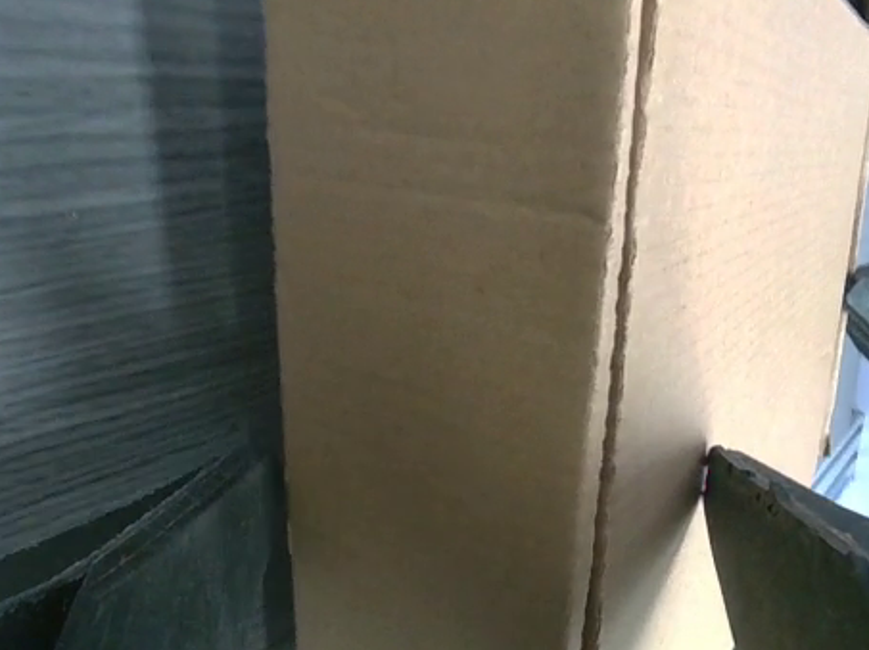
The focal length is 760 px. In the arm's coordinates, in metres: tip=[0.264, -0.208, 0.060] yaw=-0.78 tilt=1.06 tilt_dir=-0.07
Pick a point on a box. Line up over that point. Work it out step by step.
Box: pixel (570, 127)
Where the gripper would land: (489, 458)
Error right in the image ≈ -0.033 m (measured parallel to the ground, though from here the point appears right of the landing spot)
Error up in the image ≈ 0.060 m
Image right, in the arm's axes = (cos(yaw), sin(yaw)) = (cos(-0.78), sin(-0.78)) = (0.711, -0.703)
Image up, in the arm's axes = (-sin(yaw), cos(yaw)) = (0.703, 0.711)
Move = error right × image right + error up × image up = -0.033 × (0.711, -0.703) + 0.060 × (0.703, 0.711) = (0.019, 0.066) m
New position = tip + move = (0.264, -0.208) + (0.019, 0.066) = (0.283, -0.142) m
Length of the move = √(0.019² + 0.066²) = 0.069 m
Lined up before the move (within 0.02 m)? 0.069 ≥ 0.02, so no
